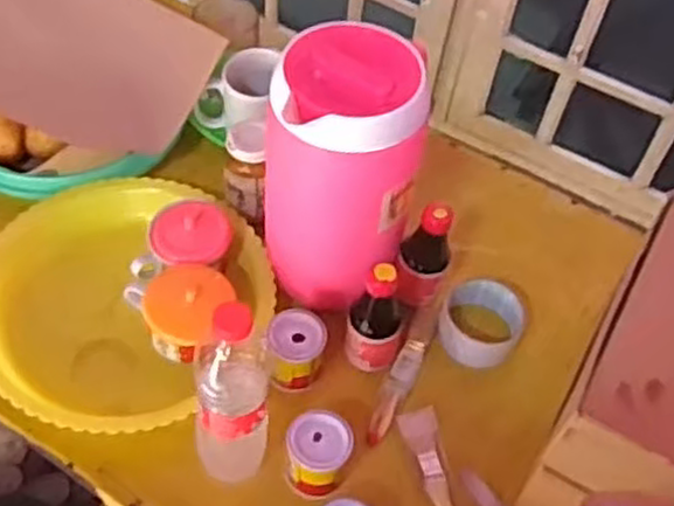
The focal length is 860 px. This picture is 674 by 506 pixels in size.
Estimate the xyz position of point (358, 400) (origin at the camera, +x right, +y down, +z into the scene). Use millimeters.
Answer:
(21, 148, 866)

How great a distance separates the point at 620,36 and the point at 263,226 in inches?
64.13

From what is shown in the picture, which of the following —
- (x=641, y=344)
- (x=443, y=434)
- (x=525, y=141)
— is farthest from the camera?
(x=525, y=141)

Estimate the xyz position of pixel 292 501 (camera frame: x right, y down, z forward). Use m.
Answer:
(-0.040, 0.226, 0.778)

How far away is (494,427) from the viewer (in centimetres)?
86.6

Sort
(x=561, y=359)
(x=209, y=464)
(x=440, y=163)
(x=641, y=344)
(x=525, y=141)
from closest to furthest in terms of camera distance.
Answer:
(x=641, y=344) < (x=209, y=464) < (x=561, y=359) < (x=440, y=163) < (x=525, y=141)

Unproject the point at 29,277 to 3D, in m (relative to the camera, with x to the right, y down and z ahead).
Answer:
(-0.320, 0.026, 0.881)

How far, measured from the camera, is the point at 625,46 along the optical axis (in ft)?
7.33

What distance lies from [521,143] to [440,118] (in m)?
0.18

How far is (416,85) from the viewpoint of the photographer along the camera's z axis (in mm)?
741

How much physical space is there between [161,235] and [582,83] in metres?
1.05

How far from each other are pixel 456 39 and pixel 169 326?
3.592ft

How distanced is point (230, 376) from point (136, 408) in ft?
0.41

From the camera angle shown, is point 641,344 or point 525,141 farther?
point 525,141

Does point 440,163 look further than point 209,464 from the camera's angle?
Yes

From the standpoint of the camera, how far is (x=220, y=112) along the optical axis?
3.401ft

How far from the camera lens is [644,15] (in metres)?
2.18

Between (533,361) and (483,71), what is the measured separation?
37.40 inches

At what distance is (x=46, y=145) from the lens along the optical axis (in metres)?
0.95

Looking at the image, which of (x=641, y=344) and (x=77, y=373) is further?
(x=77, y=373)

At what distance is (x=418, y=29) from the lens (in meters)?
1.74

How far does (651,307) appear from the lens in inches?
27.68

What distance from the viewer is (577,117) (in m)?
2.38
